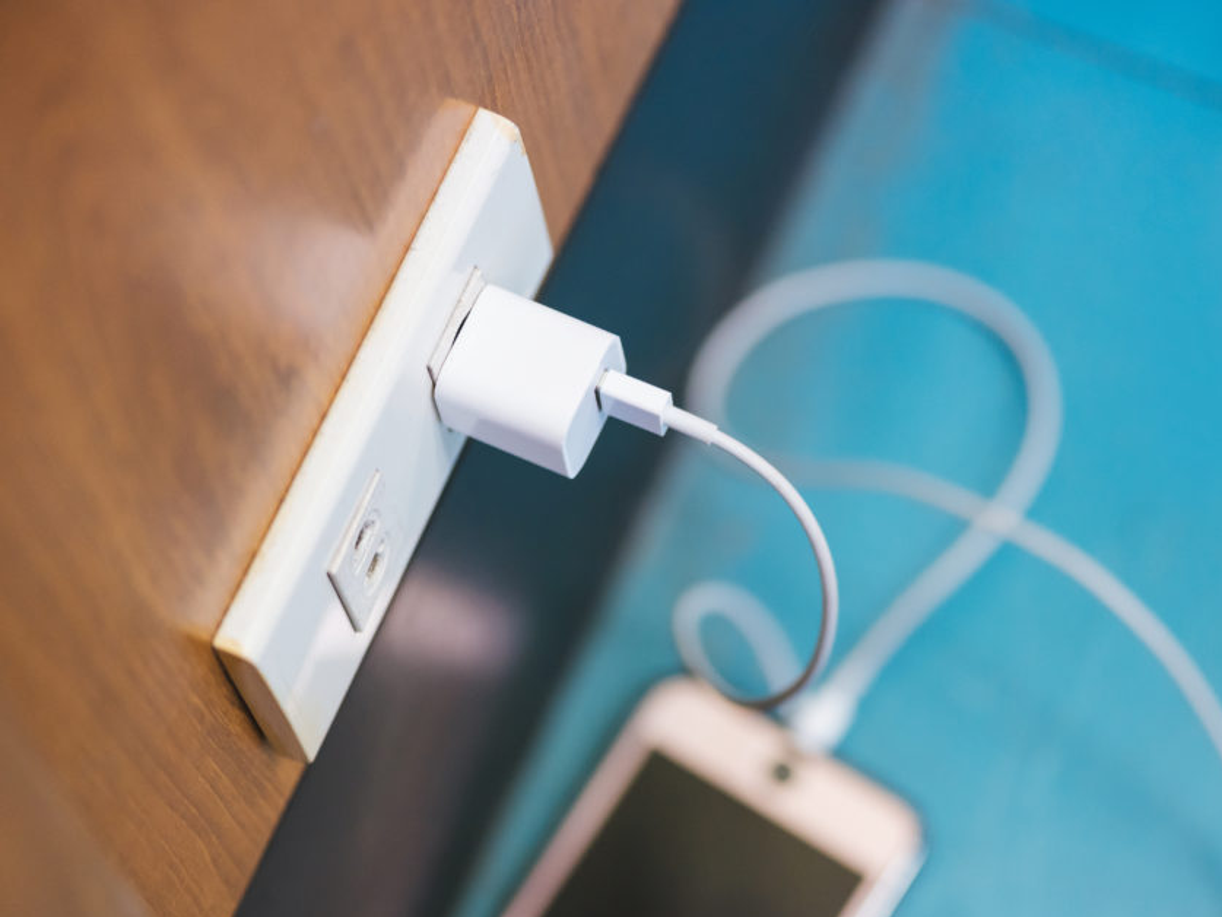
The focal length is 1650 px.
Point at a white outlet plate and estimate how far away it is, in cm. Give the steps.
Pixel: (378, 443)
Endpoints: (262, 730), (513, 129)
Span in pixels = sqrt((513 - 262)**2 + (730 - 129)**2) = 651 px
Actual span ~ 11.6 cm
Depth = focal length * actual span / span in pixels = 1650 * 11.6 / 651 = 29.4 cm
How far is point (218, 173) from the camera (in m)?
0.244
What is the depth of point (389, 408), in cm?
29.3
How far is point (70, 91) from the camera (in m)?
0.217
